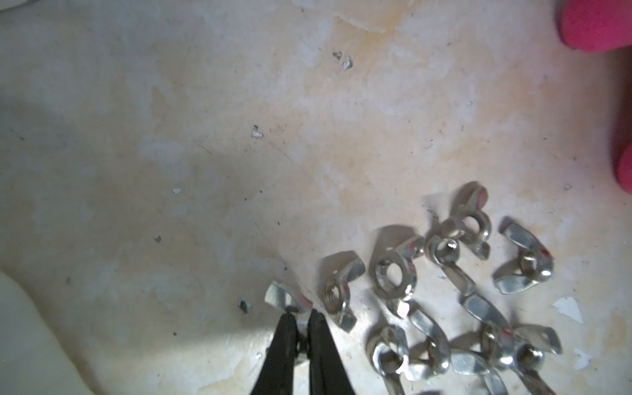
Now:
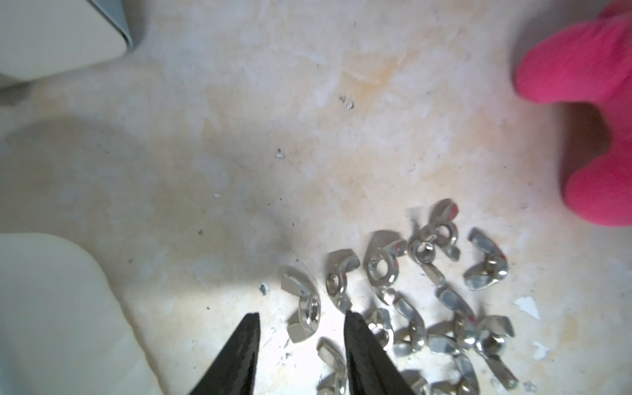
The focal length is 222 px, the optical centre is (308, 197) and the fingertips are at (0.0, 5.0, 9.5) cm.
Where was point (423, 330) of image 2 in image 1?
[446, 347]
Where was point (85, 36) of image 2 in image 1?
out of view
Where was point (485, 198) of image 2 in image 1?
[520, 178]
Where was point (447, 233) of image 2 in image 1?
[476, 226]
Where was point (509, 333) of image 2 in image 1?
[556, 349]
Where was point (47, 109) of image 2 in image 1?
out of view
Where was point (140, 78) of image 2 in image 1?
[60, 34]
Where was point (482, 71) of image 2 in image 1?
[518, 13]
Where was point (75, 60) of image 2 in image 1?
out of view
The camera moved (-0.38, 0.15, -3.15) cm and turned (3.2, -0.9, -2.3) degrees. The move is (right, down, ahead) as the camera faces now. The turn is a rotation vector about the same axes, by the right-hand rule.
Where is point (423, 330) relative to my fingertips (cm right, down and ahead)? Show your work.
In image 1: (446, 347)
Lens distortion: small
With the camera's turn undone = (446, 347) rotated by (-3.2, 0.9, 2.3) degrees = (450, 373)
Disparity in y = 373 - 330 = 43 px
Pixels from centre = 373 - 197 = 176 px
Depth = (focal length * move down - pixels from centre * move ahead) / disparity = (222 * 0.15 - 176 * (-3.15)) / 43 = (33.3 - (-554.4)) / 43 = 587.7 / 43 = 13.7 cm
Right of the camera: about 7.2 cm
Down from the camera: about 7.7 cm
From the fingertips = (right, down, depth) - fingertips = (7.2, 7.7, 13.7) - (0.0, 5.0, 9.5) = (7.2, 2.7, 4.2) cm
Would closing now pinch that exact spot? no
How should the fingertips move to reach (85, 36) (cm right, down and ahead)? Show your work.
In image 1: out of view, so can't triangulate
Depth: about 11.4 cm
Right of the camera: about -11.5 cm
Down from the camera: about -7.9 cm
From the fingertips = (right, down, depth) - fingertips = (-11.5, -7.9, 11.4) - (0.0, 5.0, 9.5) = (-11.5, -12.9, 1.9) cm
Would closing now pinch that exact spot? no
